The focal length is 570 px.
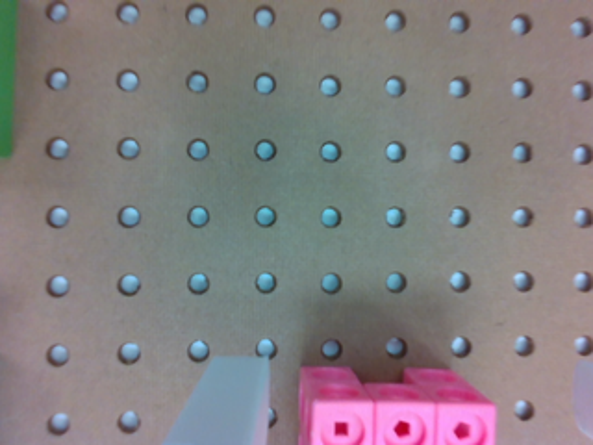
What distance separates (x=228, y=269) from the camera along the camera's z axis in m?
0.215

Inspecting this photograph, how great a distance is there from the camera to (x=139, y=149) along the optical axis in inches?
8.39

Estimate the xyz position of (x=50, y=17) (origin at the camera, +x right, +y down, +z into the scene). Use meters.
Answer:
(-0.091, -0.075, 0.212)

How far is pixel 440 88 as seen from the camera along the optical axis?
223 millimetres

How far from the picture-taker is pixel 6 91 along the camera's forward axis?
0.203 m

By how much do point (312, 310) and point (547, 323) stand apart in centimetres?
9.4

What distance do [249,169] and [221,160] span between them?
0.011m

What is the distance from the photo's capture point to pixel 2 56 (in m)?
0.198

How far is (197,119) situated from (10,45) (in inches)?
2.75

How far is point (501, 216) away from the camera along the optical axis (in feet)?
0.737

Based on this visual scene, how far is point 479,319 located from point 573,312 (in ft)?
0.127

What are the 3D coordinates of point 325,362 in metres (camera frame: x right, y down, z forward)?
(0.010, 0.054, 0.218)

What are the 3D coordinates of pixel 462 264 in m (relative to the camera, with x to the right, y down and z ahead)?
(0.064, 0.017, 0.223)

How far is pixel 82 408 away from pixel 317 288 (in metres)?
0.097

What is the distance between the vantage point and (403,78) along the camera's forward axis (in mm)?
222

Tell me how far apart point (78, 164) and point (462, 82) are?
150mm

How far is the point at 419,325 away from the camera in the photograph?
222 millimetres

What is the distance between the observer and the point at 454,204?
22.3 cm
